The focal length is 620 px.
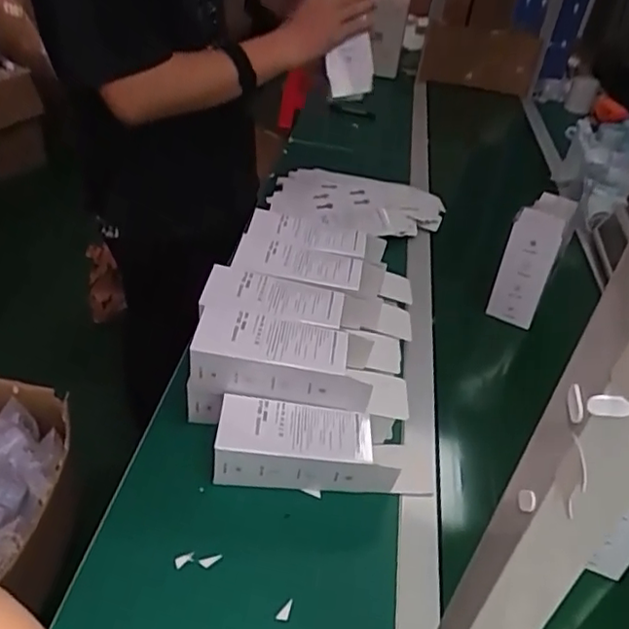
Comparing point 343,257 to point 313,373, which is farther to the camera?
point 343,257

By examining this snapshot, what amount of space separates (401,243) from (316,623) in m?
0.723

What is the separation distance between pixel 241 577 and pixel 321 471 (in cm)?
12.7

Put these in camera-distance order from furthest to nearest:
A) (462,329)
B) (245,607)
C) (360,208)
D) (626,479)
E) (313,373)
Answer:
(360,208) → (462,329) → (313,373) → (245,607) → (626,479)

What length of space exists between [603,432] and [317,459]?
1.308 feet

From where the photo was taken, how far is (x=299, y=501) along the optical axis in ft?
2.172

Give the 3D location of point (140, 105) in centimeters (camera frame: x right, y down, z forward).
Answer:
(-27.0, -32.4, 96.1)

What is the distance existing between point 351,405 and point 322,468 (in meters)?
0.075

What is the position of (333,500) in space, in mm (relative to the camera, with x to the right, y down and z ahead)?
(20, 201, 668)

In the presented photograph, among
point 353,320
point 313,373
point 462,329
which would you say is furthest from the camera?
point 462,329

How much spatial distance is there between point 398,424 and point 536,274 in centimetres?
37.2

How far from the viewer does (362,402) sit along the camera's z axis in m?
0.659

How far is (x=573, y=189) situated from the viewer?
1.276 m

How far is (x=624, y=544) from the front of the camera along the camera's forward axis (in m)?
0.603

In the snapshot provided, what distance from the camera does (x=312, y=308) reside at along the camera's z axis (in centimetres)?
71.8

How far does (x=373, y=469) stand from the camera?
639 mm

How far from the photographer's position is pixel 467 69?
1751 mm

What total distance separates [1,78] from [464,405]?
2177mm

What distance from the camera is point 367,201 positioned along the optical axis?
1.176 metres

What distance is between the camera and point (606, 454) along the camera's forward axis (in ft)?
0.878

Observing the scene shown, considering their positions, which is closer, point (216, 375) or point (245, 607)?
point (245, 607)

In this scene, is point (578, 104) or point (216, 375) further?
point (578, 104)

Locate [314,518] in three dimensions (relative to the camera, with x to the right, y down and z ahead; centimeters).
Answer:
(0.1, 21.2, 64.4)
